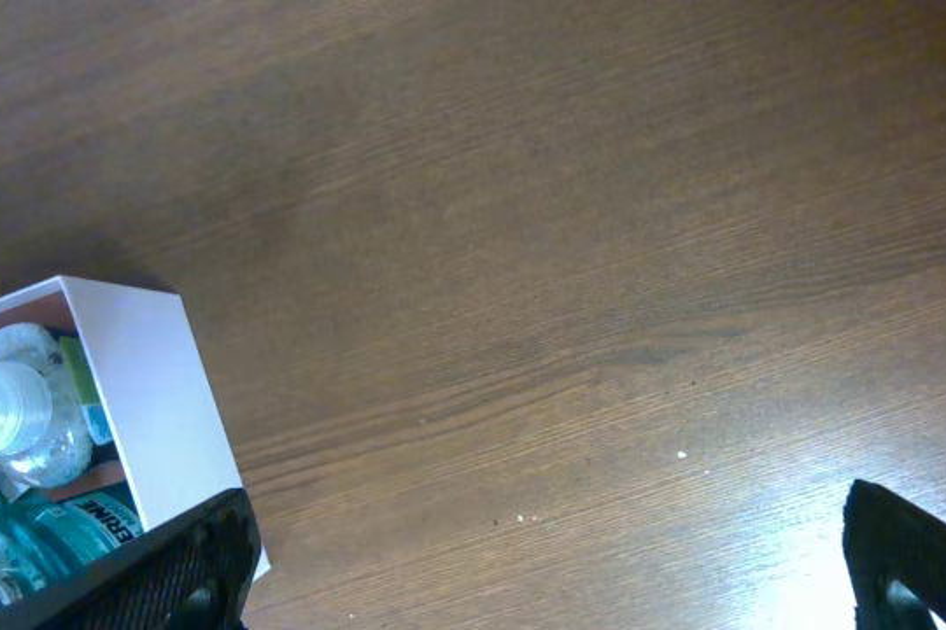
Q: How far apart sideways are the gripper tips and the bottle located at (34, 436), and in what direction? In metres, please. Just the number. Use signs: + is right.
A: -0.227
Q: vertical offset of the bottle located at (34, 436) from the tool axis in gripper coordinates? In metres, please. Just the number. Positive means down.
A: 0.087
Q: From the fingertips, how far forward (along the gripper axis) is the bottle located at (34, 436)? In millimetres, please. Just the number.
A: 137
